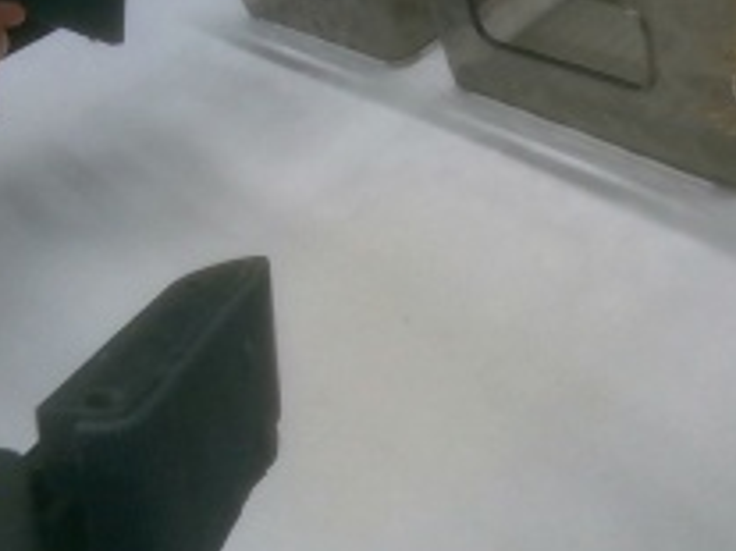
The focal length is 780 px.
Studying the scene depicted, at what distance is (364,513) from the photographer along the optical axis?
0.21m

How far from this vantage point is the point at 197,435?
0.08 meters

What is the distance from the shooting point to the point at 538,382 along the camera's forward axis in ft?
0.71

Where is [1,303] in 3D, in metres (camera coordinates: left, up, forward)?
(0.146, -0.011, 0.336)

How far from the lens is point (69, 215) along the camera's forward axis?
368 millimetres

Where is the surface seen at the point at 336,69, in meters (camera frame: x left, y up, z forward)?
(0.015, 0.102, 0.384)

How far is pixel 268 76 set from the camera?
0.40 metres

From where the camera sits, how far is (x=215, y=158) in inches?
14.26

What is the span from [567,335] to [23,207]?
0.907 feet

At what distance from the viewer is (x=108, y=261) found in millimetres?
332

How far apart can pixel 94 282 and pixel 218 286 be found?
25.2cm

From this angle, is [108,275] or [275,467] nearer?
[275,467]

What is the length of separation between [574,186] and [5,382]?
21.6 centimetres

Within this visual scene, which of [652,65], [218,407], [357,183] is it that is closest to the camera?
[218,407]

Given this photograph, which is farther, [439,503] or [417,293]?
[417,293]

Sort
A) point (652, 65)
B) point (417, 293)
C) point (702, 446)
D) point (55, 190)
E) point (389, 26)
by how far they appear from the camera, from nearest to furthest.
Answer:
point (702, 446) < point (652, 65) < point (417, 293) < point (389, 26) < point (55, 190)

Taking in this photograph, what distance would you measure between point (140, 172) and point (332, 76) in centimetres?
10.0

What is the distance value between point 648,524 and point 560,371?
0.168 ft

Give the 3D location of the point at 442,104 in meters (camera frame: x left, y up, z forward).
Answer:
(-0.033, 0.074, 0.330)

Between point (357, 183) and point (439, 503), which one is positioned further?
point (357, 183)

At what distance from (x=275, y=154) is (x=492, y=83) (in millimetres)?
101

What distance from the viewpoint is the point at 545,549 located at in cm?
18.3

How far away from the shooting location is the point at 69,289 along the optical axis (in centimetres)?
32.6
